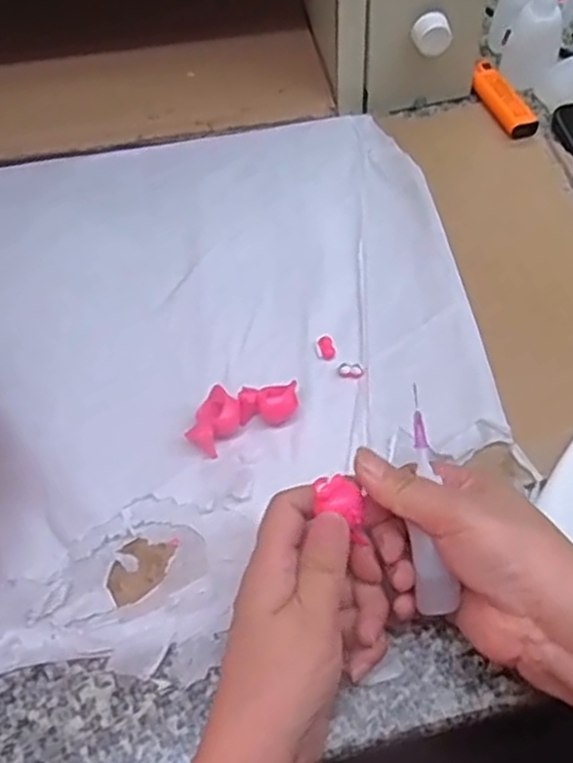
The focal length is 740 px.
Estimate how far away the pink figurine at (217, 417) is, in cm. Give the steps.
Endpoints: (235, 398), (194, 445)
Actual size ≈ 3.5 cm
Size in pixels = √((235 − 194)² + (445 − 398)²) = 62 px
Depth = focal length × actual size / size in pixels = 740 × 3.5 / 62 = 41.8 cm
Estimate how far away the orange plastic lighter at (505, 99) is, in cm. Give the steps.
Endpoints: (475, 65), (531, 135)
Actual size ≈ 6.9 cm
Size in pixels = √((531 − 475)² + (135 − 65)²) = 90 px
Depth = focal length × actual size / size in pixels = 740 × 6.9 / 90 = 56.7 cm
